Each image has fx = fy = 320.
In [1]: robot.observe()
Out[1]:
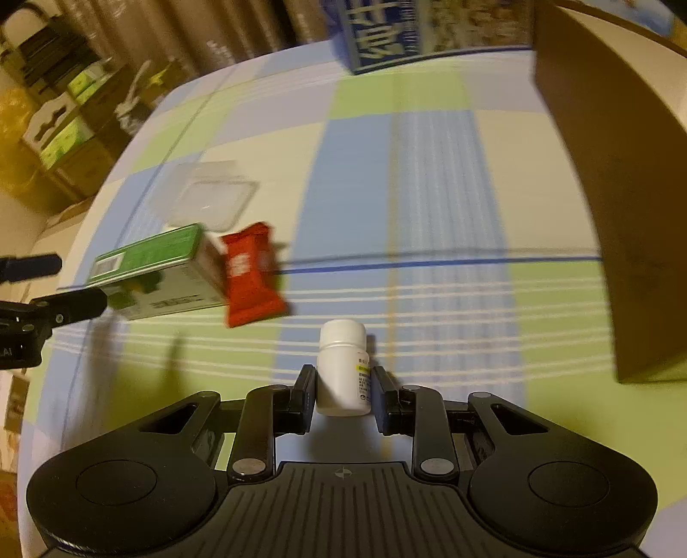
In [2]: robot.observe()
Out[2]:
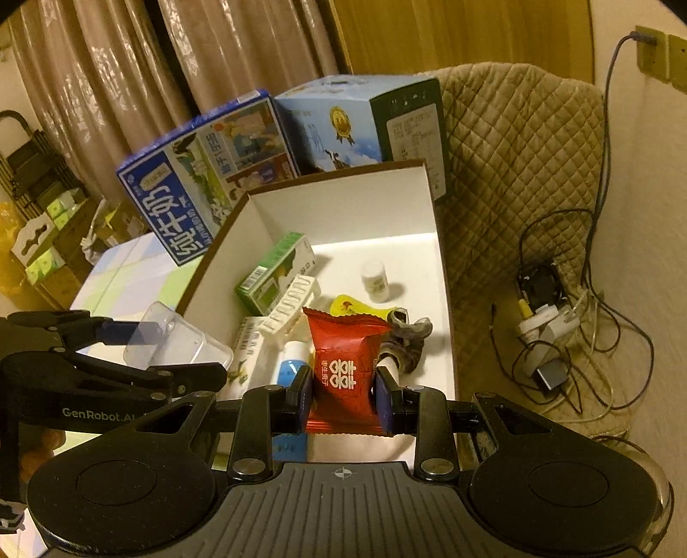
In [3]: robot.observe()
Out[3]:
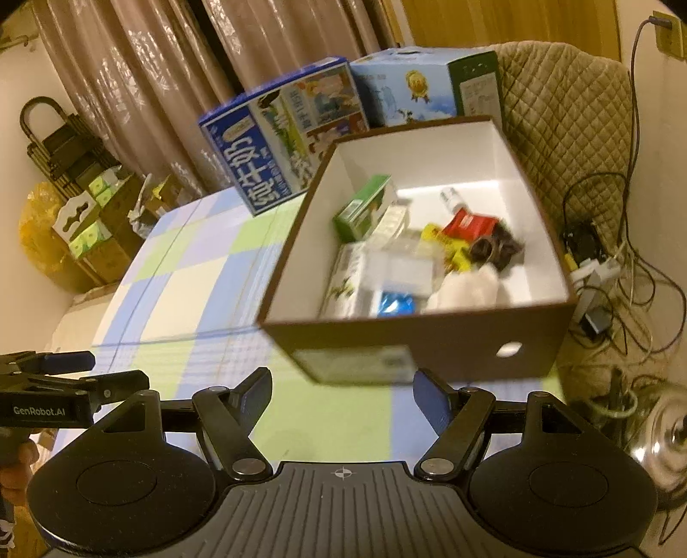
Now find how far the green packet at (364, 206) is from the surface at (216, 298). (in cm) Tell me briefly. My estimate is 27.4 cm.
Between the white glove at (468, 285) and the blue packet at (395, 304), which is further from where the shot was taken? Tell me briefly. That's the blue packet.
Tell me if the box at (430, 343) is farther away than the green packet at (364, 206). No
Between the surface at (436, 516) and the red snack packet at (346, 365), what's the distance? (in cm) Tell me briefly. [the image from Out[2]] Best guess: 9.1 cm.
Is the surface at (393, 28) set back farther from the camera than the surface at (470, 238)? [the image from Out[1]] Yes
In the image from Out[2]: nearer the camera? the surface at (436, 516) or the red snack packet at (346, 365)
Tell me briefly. The surface at (436, 516) is the nearer one.
